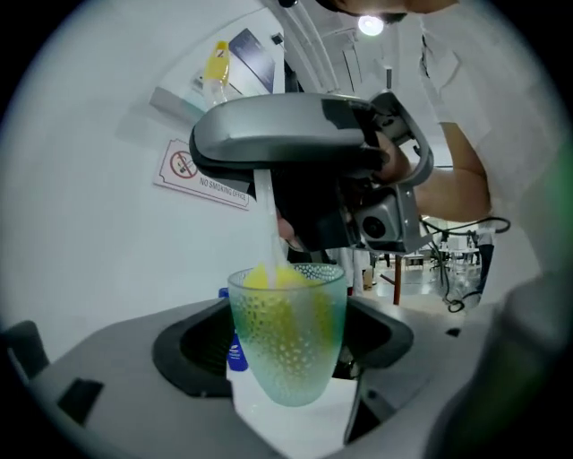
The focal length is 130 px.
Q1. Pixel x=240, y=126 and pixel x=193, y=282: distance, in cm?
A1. 29.1 centimetres

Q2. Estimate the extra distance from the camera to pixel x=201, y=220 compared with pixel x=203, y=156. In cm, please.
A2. 20.5 centimetres

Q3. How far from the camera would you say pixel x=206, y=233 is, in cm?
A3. 27.3 centimetres

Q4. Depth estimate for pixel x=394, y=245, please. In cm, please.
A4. 10.3 centimetres

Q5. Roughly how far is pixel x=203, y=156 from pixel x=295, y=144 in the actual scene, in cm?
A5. 5.0 centimetres

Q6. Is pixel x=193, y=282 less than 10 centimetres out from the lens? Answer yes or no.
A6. no

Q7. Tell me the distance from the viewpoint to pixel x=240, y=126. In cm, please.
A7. 5.4 centimetres

